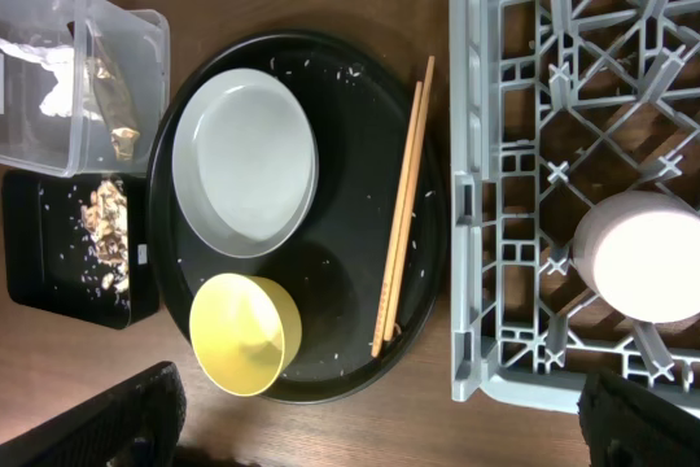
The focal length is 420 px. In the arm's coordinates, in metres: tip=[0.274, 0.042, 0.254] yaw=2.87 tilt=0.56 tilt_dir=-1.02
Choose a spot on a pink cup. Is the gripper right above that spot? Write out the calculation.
Pink cup: pixel (650, 257)
Where the gripper would land: (516, 261)
Gap right in the image ≈ 0.073 m
Gap up in the image ≈ 0.017 m
Image right, in the arm's axes = (cos(yaw), sin(yaw)) = (cos(2.87), sin(2.87)) = (-0.963, 0.268)
Image up, in the arm's axes = (-sin(yaw), cos(yaw)) = (-0.268, -0.963)
Move = gap right · image right + gap up · image up = 0.073 · (-0.963, 0.268) + 0.017 · (-0.268, -0.963) = (-0.075, 0.003) m
New position = tip + move = (0.274, 0.042) + (-0.075, 0.003) = (0.199, 0.045) m
Distance to move = √((-0.075)² + 0.003²) = 0.075 m
Lined up (within 0.02 m)? 0.075 ≥ 0.02, so no
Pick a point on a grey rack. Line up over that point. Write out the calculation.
Grey rack: pixel (526, 195)
Where the gripper would land: (516, 261)
Gap right in the image ≈ 0.006 m
Gap up in the image ≈ 0.050 m
Image right, in the arm's axes = (cos(yaw), sin(yaw)) = (cos(2.87), sin(2.87)) = (-0.963, 0.268)
Image up, in the arm's axes = (-sin(yaw), cos(yaw)) = (-0.268, -0.963)
Move = gap right · image right + gap up · image up = 0.006 · (-0.963, 0.268) + 0.050 · (-0.268, -0.963) = (-0.019, -0.047) m
New position = tip + move = (0.274, 0.042) + (-0.019, -0.047) = (0.255, -0.005) m
Distance to move = √((-0.019)² + (-0.047)²) = 0.051 m
Lined up before the move (within 0.02 m)? 0.051 ≥ 0.02, so no
